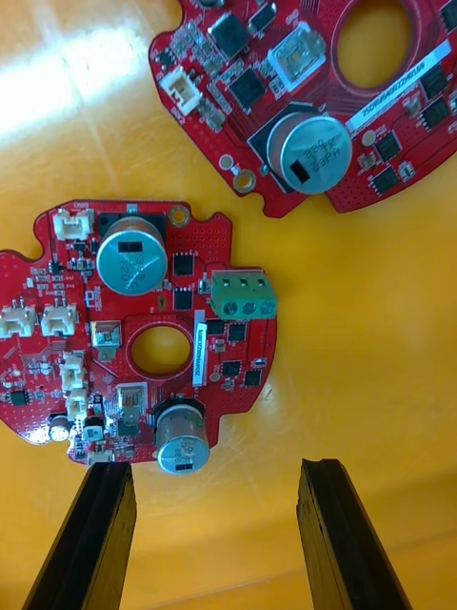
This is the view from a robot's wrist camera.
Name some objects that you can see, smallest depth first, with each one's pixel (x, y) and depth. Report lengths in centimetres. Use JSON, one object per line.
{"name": "red circuit board", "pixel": [401, 130], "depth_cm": 9.5}
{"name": "red circuit board", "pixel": [31, 395], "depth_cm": 11.3}

